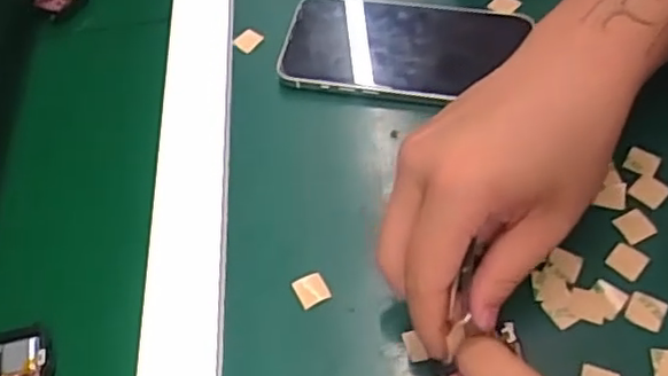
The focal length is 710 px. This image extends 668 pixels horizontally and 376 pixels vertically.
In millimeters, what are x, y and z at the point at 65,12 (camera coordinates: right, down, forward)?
(-189, -124, 491)

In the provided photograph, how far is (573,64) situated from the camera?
0.301 metres

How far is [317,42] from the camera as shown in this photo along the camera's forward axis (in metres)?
0.434

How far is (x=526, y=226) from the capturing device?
0.303 m

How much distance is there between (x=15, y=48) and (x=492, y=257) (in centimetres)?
80.6

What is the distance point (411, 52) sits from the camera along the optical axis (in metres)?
0.427

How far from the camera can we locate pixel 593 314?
0.339 m

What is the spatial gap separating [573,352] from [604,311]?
0.085 feet

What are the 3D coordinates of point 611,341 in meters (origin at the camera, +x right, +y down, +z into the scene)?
(0.126, 0.070, 0.332)

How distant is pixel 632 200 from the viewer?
370 millimetres

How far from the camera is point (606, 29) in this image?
310 millimetres

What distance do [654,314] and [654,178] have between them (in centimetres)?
7.6

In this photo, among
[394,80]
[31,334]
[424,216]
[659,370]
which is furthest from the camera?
[394,80]

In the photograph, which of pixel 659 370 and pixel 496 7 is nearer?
pixel 659 370

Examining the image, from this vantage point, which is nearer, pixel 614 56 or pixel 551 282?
pixel 614 56

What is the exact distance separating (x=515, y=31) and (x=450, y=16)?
0.134 feet

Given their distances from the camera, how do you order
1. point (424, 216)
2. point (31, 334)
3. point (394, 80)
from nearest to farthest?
point (424, 216)
point (31, 334)
point (394, 80)

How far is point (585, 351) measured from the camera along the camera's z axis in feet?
1.084

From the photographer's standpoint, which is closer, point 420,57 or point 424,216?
point 424,216

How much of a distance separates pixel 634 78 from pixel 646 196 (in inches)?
3.55

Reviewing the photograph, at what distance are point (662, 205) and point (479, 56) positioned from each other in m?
0.129

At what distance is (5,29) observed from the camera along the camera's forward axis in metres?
0.884

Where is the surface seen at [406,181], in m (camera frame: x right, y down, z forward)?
(0.030, -0.003, 0.298)
